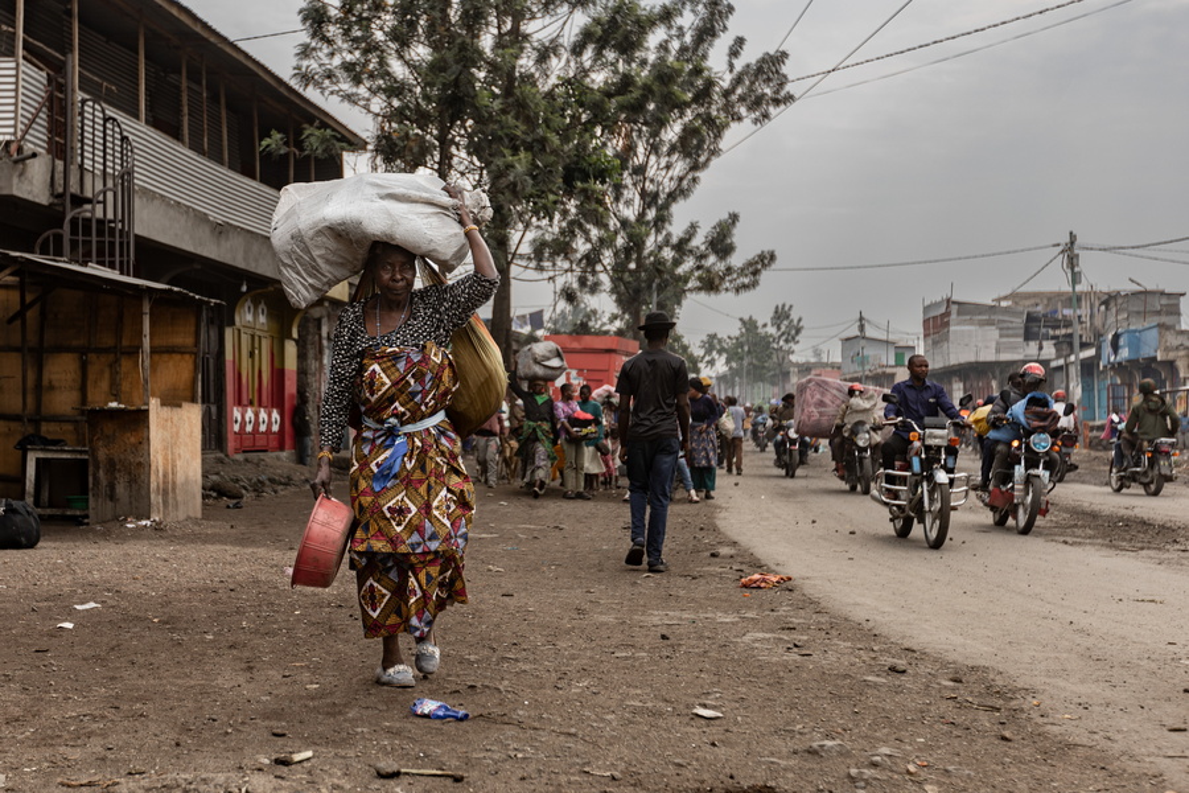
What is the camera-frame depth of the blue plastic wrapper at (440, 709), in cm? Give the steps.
Opposite edges: (411, 705), (469, 716)
Physical size parallel to the image plane ≈ 21.1 cm
Apparent size = sqrt((469 - 411)^2 + (716 - 705)^2) = 59 px
Focal length ≈ 1190 px
Distance from the camera = focal length * physical size / apparent size = 1190 * 21.1 / 59 = 425.6 cm
